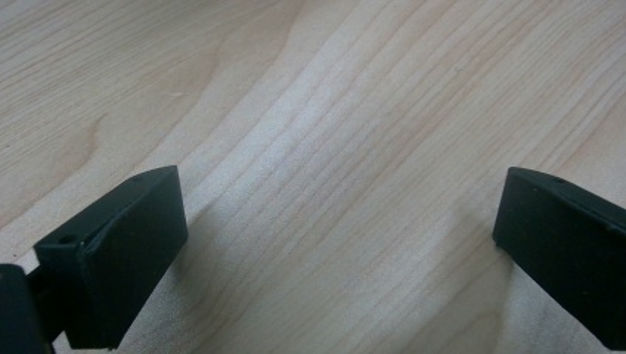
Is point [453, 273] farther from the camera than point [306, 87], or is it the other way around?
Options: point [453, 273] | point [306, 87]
point [306, 87]
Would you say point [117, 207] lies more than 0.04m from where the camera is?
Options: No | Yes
Yes
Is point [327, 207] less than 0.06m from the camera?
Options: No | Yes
No
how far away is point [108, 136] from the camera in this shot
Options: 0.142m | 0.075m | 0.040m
0.142m
